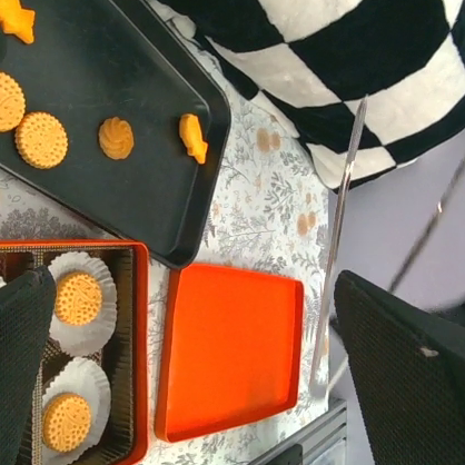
Counting pixel columns from the left edge, does the pillow at x=333, y=21 come after the middle column?
Answer: Yes
When adding a border on one side to centre the pillow at x=333, y=21, which side gets the border, left or right?
Answer: Right
